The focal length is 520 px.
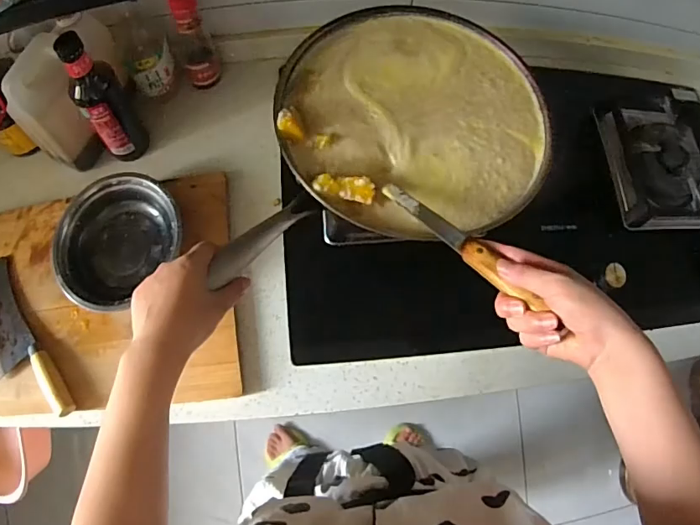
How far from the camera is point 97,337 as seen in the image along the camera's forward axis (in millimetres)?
603

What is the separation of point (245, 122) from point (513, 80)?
14.67 inches

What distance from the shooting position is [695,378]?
1318 mm

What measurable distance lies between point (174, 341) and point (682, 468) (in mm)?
397

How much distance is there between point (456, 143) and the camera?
547 mm

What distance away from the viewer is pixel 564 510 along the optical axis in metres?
1.216

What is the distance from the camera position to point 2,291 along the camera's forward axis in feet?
1.937

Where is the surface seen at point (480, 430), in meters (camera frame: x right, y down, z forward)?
(0.345, 0.443, 1.280)

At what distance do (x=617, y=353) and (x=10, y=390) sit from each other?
27.24 inches

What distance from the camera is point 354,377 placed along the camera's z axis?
24.33 inches

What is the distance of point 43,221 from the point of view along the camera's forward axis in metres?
0.628

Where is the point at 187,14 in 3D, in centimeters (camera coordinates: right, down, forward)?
(-20.1, -30.6, 55.9)

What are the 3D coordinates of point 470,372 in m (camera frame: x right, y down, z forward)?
(0.152, 0.138, 0.627)

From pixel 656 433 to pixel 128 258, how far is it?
0.615 meters

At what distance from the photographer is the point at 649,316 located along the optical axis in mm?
665

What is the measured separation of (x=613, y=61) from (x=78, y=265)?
0.889 m

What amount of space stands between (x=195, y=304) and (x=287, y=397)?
0.243m

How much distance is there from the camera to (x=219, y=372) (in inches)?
23.70
